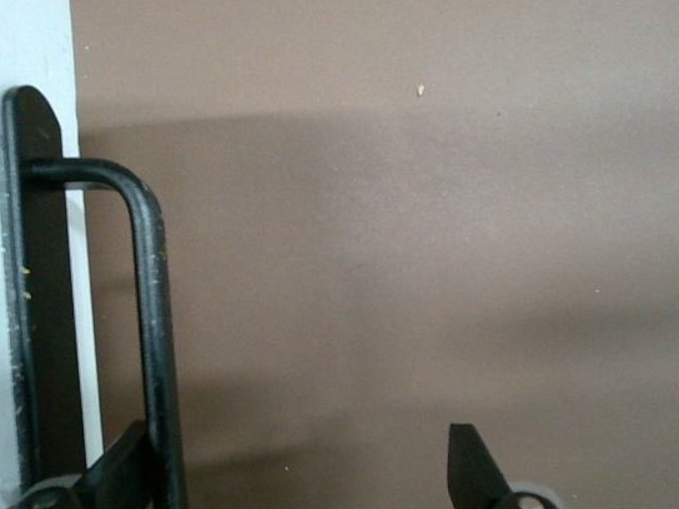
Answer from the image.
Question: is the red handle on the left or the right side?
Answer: It's on the left, but it's black, not red.

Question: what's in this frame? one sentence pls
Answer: A black bar handle on a pale panel at the left, a plain brown surface with a few light specks, and dark gripper fingers at the bottom edge.

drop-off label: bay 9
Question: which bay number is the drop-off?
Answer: The drop-off is bay 9.

Question: Quick one: depth of the handle bar at pixel [152, 338], in centimeters? A rough figure will do. Digits only.
Answer: 13

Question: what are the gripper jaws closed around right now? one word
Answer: Nothing

